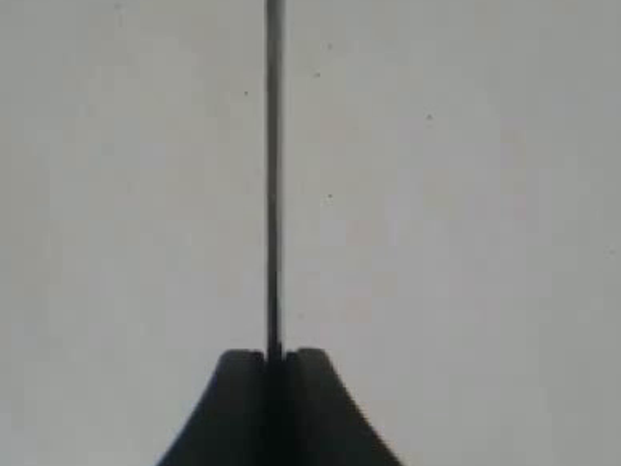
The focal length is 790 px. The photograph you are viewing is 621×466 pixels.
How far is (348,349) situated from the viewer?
0.289 m

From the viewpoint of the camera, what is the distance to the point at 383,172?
0.282 metres

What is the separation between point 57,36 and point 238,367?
13.4 cm

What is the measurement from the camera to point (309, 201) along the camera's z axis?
0.266 m

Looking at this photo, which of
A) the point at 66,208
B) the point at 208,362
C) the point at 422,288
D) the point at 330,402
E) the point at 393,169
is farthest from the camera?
the point at 422,288

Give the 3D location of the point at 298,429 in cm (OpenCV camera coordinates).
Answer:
(-0.1, 2.3, 9.3)

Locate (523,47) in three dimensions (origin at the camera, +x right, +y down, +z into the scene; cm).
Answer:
(8.2, -7.2, 30.8)

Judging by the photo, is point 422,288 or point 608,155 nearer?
point 422,288

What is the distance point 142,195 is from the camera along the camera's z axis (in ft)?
0.757

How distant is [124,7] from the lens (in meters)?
0.216

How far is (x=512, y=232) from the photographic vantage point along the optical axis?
326 millimetres

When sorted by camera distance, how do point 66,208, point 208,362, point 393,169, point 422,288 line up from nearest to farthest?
point 66,208
point 208,362
point 393,169
point 422,288

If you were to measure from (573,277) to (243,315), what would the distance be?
0.542 feet

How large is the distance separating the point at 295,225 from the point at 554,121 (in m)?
0.129

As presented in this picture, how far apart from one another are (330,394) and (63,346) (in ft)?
0.478

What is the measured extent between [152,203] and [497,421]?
190 mm

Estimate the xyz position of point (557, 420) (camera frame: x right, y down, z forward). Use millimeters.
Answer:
(110, 83, 368)

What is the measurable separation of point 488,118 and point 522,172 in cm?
3.1

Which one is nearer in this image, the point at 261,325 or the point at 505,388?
the point at 261,325

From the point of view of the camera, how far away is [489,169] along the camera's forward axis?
12.27 inches

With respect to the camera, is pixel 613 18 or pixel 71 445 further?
pixel 613 18

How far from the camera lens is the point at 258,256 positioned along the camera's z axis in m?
0.258

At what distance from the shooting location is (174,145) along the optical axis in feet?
0.765
